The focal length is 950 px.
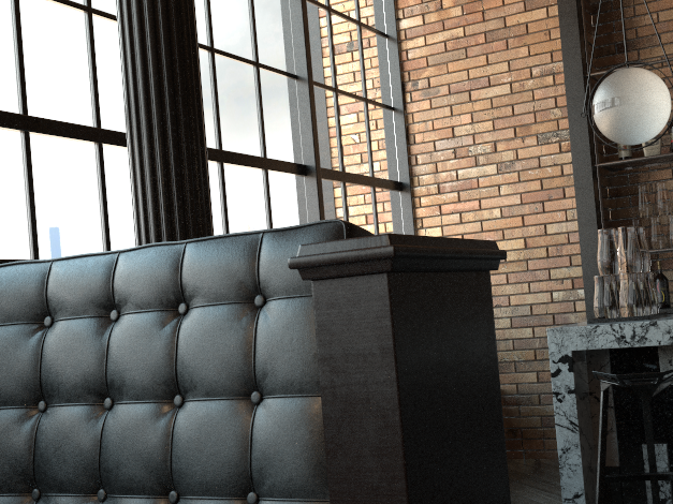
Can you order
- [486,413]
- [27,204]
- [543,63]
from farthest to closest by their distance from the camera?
[543,63], [27,204], [486,413]

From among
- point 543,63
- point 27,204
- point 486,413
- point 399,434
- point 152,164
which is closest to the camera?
point 399,434

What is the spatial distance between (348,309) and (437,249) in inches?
7.3

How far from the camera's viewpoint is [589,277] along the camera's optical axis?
586 cm

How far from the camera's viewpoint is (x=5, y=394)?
77.6 inches

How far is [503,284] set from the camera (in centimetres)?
618

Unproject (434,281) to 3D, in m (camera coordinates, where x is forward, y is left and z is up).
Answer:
(1.60, -0.16, -0.05)

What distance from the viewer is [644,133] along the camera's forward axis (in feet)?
13.5

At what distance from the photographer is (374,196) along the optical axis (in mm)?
6161

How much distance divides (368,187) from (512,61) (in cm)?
124

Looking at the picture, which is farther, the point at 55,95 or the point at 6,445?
the point at 55,95

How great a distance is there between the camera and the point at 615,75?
4.13m

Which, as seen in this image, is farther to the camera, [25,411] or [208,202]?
[208,202]

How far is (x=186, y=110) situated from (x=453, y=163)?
4082 mm

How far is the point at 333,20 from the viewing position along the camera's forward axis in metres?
5.96

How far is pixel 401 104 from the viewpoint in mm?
6525

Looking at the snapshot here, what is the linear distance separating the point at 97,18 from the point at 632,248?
252 centimetres

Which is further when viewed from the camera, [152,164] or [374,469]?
[152,164]

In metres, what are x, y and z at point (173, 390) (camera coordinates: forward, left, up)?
(1.78, 0.30, -0.26)

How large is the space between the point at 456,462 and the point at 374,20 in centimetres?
522

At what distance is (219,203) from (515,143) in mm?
2276

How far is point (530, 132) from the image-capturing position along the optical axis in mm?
6092

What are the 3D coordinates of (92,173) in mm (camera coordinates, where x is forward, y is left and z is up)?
(4018, 1010, 326)
